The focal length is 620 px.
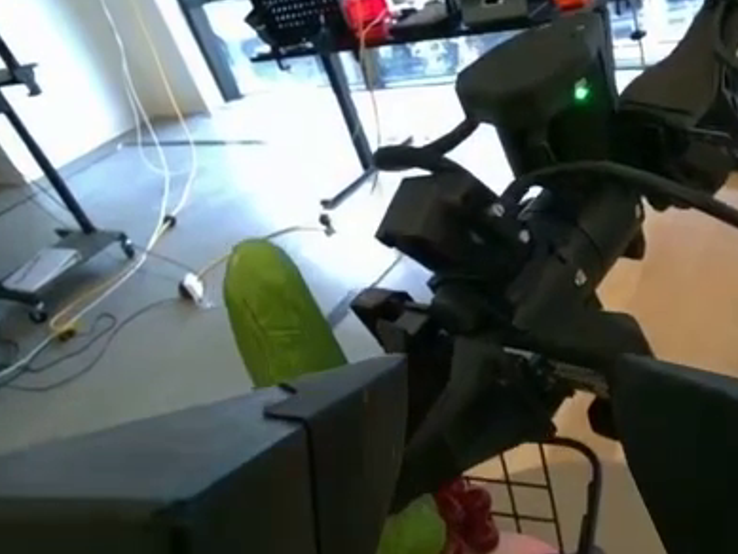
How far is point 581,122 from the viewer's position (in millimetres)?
287

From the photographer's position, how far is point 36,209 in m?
4.18

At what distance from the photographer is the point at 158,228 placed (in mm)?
3561

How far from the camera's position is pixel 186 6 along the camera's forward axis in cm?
441.1

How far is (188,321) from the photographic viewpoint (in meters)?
2.67

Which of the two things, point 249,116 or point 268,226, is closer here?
point 268,226

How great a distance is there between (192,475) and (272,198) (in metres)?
3.54

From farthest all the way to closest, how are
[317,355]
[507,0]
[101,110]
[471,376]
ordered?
[101,110], [507,0], [471,376], [317,355]

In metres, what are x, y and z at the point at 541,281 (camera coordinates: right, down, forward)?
(0.082, 0.002, 0.282)

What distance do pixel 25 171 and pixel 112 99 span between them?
0.80 meters

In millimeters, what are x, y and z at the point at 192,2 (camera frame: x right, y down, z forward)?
(-1176, -1863, 4378)

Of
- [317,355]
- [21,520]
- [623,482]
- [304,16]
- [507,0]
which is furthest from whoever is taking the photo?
[304,16]

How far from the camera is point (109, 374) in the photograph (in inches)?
99.51

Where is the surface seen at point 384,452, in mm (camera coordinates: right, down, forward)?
(3, 26, 90)

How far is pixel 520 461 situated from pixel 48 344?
287.8 centimetres

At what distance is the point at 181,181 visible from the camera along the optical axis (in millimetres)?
4078

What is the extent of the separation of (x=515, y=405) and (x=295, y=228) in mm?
2913

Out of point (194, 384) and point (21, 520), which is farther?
point (194, 384)

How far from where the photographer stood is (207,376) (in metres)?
2.29

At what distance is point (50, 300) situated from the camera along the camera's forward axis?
326.4 cm

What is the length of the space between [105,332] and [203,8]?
2.64 m

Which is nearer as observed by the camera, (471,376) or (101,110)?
(471,376)
